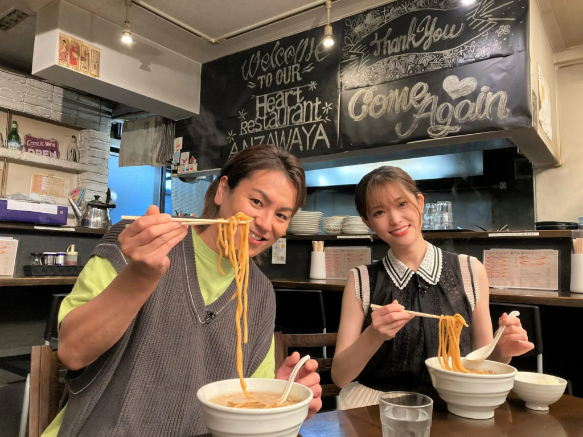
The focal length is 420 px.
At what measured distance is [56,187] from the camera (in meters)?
4.91

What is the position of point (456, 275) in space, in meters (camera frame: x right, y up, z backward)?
(0.64, -0.22, -1.64)

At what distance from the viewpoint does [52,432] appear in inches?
41.0

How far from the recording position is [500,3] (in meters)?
2.67

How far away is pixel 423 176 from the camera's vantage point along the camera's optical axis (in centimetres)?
382

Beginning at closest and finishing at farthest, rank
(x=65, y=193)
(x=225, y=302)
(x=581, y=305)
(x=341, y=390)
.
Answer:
(x=225, y=302) → (x=341, y=390) → (x=581, y=305) → (x=65, y=193)

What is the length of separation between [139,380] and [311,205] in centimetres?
341

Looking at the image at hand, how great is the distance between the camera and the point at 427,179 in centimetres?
380

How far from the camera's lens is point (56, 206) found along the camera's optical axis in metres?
3.71

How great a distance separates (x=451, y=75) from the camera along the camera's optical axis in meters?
2.82

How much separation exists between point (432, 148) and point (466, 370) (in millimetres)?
2504

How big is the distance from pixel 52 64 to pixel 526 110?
10.9 feet

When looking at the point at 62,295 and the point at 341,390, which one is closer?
the point at 341,390

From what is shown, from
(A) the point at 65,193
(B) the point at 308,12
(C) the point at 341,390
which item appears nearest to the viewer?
(C) the point at 341,390

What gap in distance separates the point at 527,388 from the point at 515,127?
1.98 metres

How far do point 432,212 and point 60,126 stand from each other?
435 centimetres

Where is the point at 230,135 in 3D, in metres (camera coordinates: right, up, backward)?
(-0.59, 0.80, -4.04)

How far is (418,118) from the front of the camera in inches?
115

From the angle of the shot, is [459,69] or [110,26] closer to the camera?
[459,69]

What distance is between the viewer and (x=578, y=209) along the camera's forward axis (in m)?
3.33

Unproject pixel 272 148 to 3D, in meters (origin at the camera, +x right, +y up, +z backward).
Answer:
(-0.06, 0.22, -1.35)

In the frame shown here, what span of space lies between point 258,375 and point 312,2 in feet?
9.35
